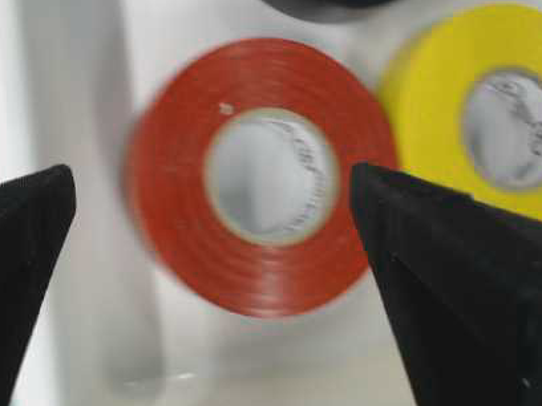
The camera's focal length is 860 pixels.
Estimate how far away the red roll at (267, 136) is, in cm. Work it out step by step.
Physical size ≈ 7.2 cm
Edge pixels: (220, 305), (294, 42)
Size in pixels = √((294 - 220)² + (305 - 42)²) = 273 px
Distance from the camera = focal length · physical size / size in pixels = 860 · 7.2 / 273 = 22.7 cm
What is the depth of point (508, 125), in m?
0.268
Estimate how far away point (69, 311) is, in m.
0.207
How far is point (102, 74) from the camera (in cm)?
23.6
